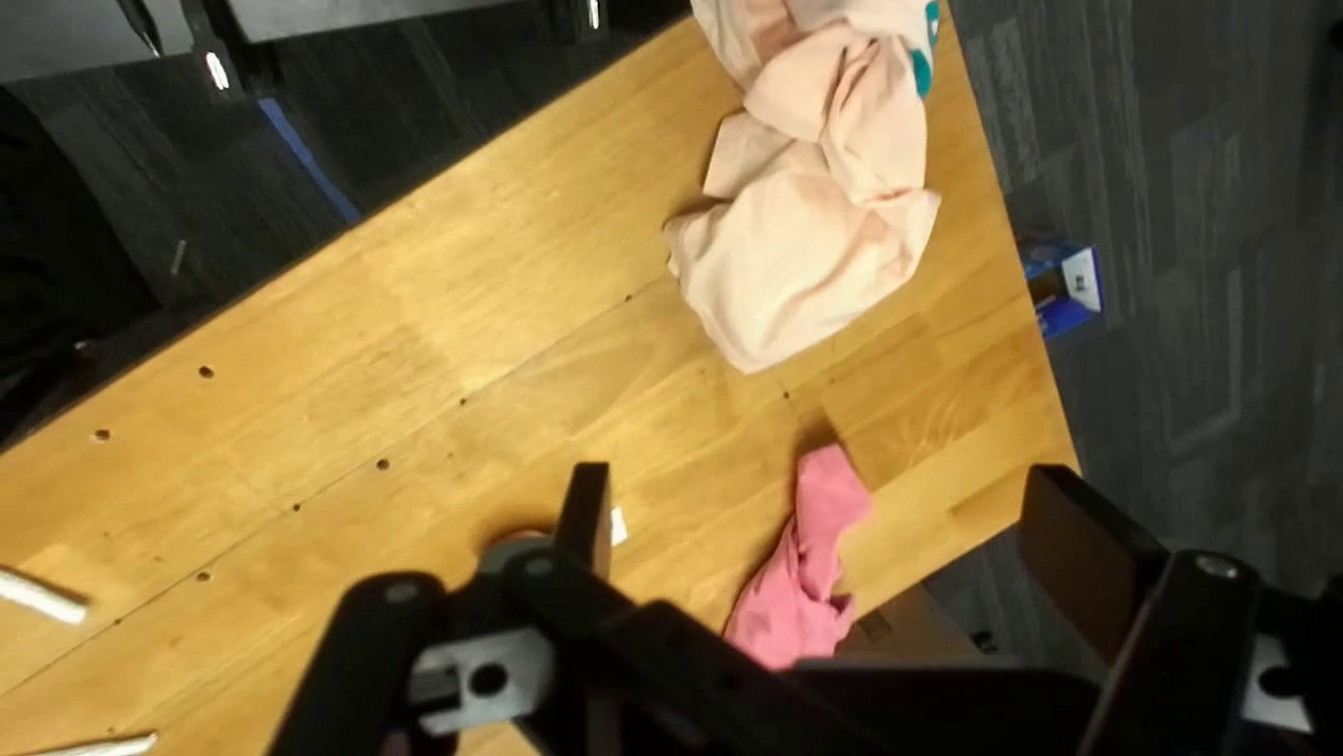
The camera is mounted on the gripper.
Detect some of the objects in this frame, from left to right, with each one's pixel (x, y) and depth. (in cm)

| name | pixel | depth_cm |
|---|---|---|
| pink cloth | [788, 612] | 72.5 |
| peach cloth | [825, 210] | 51.7 |
| brown cardboard box | [911, 626] | 112.5 |
| blue cardboard box | [1062, 275] | 158.0 |

